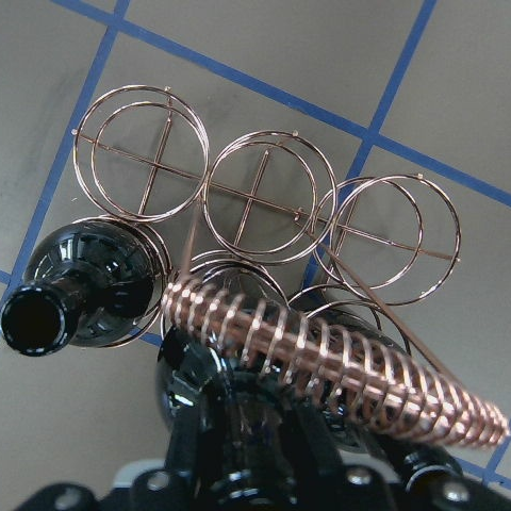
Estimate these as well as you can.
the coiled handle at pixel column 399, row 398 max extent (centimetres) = 9.6
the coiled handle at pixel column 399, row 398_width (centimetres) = 2.0
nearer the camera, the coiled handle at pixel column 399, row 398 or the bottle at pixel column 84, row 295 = coiled handle
